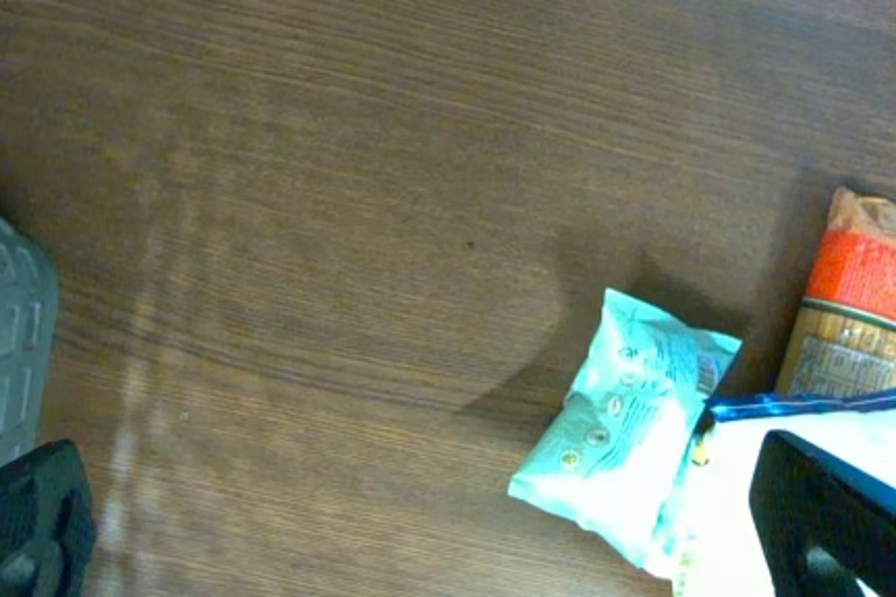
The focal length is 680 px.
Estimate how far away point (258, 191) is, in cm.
37.5
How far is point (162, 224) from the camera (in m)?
0.371
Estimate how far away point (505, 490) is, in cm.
37.3
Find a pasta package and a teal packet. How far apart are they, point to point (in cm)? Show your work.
Pasta package: at (894, 287), depth ≈ 35.3 cm
Teal packet: at (596, 473), depth ≈ 33.6 cm
Offset in the image plane ≈ 18.7 cm
Depth offset = 35.3 - 33.6 = 1.7 cm
Straight-line distance = √(offset in the image plane² + depth offset²) = √(18.7² + 1.7²) = 18.8 cm
